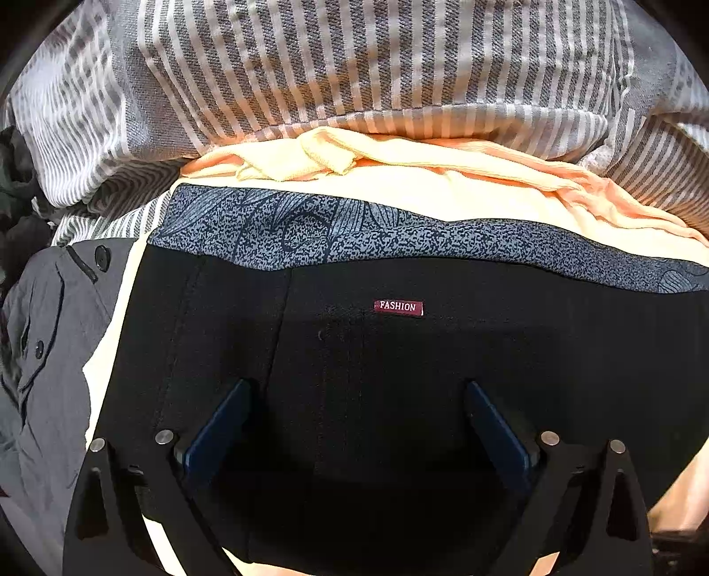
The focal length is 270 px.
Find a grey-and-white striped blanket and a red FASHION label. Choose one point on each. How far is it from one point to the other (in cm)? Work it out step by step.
Grey-and-white striped blanket: at (355, 67), depth ≈ 12.8 cm
Red FASHION label: at (398, 307), depth ≈ 13.8 cm
Offset in the image plane ≈ 15.5 cm
Depth offset = 13.8 - 12.8 = 1.0 cm
Total distance = sqrt(offset in the image plane^2 + depth offset^2) = sqrt(15.5^2 + 1.0^2) = 15.5 cm
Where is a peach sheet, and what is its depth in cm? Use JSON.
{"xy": [443, 186], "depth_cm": 16.5}
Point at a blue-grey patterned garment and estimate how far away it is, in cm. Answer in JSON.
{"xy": [355, 231], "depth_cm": 14.8}
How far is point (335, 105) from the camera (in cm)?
15.7
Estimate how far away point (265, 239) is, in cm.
15.0
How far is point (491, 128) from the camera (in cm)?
15.4
